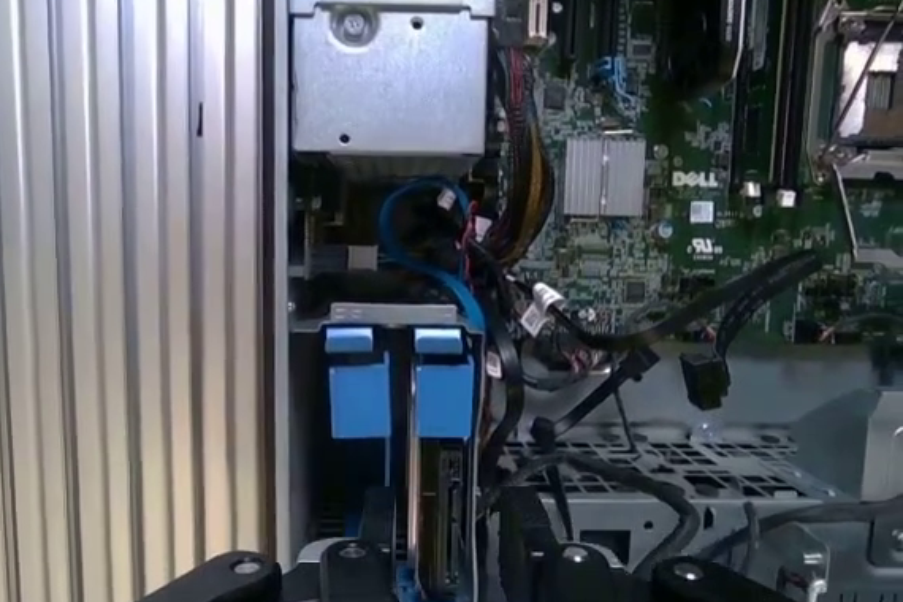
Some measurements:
required jaw opening for the black plug (cm) = 1.2
closest between the black plug and the disk = black plug
